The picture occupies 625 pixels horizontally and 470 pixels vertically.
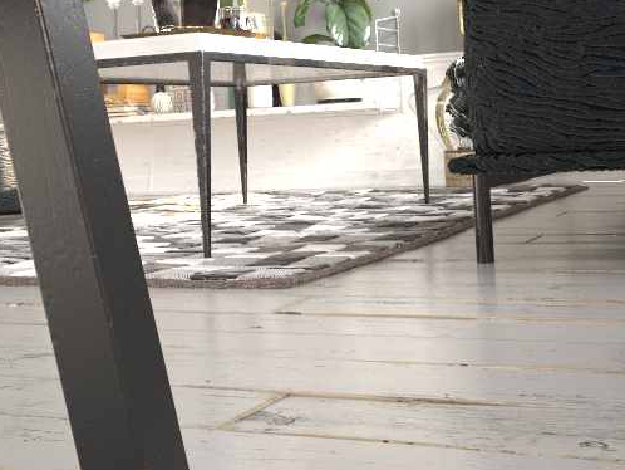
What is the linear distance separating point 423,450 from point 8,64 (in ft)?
1.90

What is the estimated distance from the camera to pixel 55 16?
0.55m

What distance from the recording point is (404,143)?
16.8ft

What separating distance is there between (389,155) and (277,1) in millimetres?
939

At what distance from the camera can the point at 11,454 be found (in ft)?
3.50

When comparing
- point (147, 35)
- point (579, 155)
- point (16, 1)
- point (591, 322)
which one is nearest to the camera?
point (16, 1)

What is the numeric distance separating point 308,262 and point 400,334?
0.75 meters

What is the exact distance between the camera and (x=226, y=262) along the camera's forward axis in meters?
2.38

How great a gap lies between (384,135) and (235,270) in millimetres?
3047

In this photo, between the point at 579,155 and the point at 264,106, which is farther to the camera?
the point at 264,106

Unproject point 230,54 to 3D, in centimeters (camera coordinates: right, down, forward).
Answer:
(-19, -41, 251)

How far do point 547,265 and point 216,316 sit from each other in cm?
70

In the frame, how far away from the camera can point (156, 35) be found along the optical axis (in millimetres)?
2551

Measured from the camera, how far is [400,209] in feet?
11.3

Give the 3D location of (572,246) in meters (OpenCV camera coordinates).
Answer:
(0.57, 0.03, 2.44)

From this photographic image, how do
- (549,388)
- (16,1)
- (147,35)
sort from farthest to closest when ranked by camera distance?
(147,35) → (549,388) → (16,1)

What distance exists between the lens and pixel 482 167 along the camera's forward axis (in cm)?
217

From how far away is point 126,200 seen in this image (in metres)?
0.58

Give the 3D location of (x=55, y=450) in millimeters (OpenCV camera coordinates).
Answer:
(-236, 195, 1071)

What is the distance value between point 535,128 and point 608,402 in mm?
1040

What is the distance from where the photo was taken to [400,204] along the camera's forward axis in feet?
12.1

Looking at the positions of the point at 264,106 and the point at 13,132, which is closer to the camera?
the point at 13,132

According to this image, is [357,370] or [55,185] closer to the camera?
[55,185]
